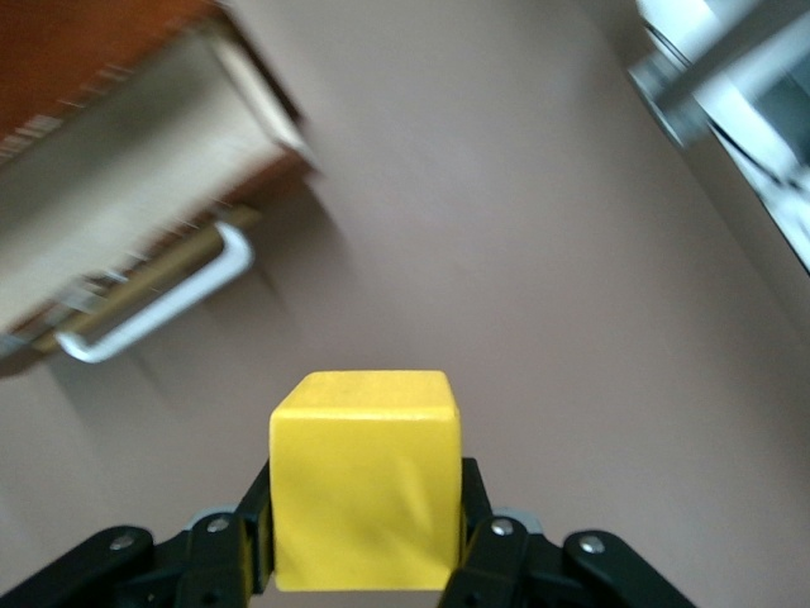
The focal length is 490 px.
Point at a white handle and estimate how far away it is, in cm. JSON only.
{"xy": [232, 262], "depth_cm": 40.0}
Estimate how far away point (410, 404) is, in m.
0.136
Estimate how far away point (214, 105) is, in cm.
40.6
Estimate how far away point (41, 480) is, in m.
0.550
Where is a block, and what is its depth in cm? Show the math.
Location: (363, 442)
Edge pixels: (271, 480), (460, 480)
Apparent size = 460 - 271 = 189 px
True size ≈ 5.1 cm
Depth = focal length × true size / apparent size = 490 × 5.1 / 189 = 13.2 cm
